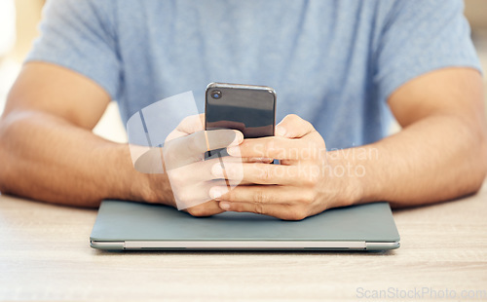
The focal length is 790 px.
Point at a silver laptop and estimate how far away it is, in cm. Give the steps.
Position in the image: (242, 230)
Edge pixels: (93, 230), (396, 230)
Size in the image = 396 − 93 = 303 px
Actual size ≈ 31.2 cm
Distance from the camera = focal length × actual size / size in the image = 790 × 31.2 / 303 = 81.3 cm
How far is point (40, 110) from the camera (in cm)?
105.2
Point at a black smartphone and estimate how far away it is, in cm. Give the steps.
Position in the image: (241, 109)
Edge pixels: (205, 103), (275, 114)
Size in the image = √((275 − 205)² + (114 − 103)²) = 71 px
Actual size ≈ 7.3 cm
Distance from the camera = focal length × actual size / size in the image = 790 × 7.3 / 71 = 81.2 cm
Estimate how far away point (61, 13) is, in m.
1.137
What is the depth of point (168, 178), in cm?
87.0
